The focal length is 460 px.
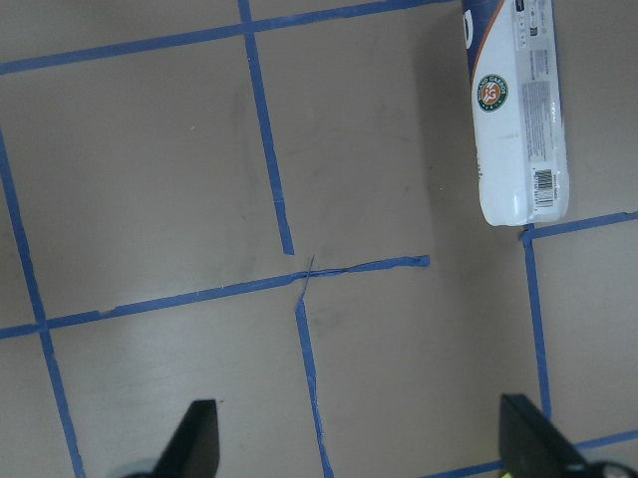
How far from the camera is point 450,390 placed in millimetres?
481

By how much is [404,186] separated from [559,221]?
166 millimetres

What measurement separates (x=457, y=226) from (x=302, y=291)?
16.8 centimetres

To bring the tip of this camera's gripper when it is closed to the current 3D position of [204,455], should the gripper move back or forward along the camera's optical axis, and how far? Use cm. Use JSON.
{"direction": "back", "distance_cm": 3.1}

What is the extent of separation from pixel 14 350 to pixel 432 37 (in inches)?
19.78

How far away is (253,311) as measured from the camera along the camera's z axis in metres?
0.46

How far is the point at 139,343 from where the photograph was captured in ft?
1.48

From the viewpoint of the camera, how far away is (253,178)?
0.44 m

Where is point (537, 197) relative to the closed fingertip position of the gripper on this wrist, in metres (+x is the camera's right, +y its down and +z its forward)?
(0.170, -0.093, 0.232)

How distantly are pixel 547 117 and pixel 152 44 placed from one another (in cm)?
35.6

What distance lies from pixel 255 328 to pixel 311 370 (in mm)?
72

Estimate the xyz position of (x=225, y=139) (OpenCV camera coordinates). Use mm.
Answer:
(-94, -91, 437)

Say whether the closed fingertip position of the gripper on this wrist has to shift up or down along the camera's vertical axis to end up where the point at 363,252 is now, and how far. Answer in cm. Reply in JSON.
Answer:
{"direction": "up", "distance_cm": 4.4}

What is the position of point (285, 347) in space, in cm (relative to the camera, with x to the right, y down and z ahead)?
(-4.0, 11.2, 46.3)

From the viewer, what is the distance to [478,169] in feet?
1.36

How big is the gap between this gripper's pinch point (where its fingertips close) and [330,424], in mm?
344

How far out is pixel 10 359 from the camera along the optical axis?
0.44m

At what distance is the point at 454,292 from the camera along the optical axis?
0.47m

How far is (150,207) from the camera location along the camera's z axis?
43.8 cm

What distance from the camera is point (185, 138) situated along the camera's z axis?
1.423 ft

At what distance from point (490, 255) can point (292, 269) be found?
20.2cm

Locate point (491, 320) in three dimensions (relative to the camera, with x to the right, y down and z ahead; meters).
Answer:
(0.173, 0.087, 0.476)

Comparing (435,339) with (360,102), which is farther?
(435,339)

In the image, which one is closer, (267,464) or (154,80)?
(154,80)

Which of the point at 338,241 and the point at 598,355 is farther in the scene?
the point at 598,355
